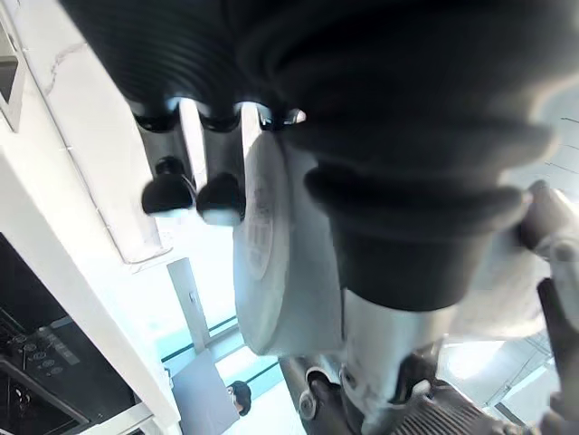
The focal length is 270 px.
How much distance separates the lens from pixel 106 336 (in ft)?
1.410

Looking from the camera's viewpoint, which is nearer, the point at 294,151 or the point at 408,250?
the point at 408,250

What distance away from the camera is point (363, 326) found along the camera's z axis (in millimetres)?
76

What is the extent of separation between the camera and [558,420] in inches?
4.69

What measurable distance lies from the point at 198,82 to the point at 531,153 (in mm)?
78

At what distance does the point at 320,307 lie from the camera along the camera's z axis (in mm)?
92

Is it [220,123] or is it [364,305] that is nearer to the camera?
[364,305]

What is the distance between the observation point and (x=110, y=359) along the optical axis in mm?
471

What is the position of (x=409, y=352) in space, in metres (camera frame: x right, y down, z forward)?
(0.030, 0.035, 0.075)

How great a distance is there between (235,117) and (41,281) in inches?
15.30

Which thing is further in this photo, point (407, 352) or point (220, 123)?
point (220, 123)

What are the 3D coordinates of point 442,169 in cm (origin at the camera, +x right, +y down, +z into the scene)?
(2.6, -1.0, 4.9)

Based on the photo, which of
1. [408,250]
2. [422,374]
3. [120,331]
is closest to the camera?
[408,250]

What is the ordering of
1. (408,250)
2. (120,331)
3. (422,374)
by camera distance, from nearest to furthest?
(408,250) → (422,374) → (120,331)

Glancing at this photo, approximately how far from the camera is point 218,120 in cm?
9.5

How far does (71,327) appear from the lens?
395 mm

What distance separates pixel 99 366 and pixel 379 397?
1.875 ft

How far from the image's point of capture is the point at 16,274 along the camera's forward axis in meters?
0.314

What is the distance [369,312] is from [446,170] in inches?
1.59

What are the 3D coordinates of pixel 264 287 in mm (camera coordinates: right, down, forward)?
(-12, 23, 100)

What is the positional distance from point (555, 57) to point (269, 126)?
0.291 ft

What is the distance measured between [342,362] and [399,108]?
8.0 cm

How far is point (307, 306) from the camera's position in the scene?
9.1cm
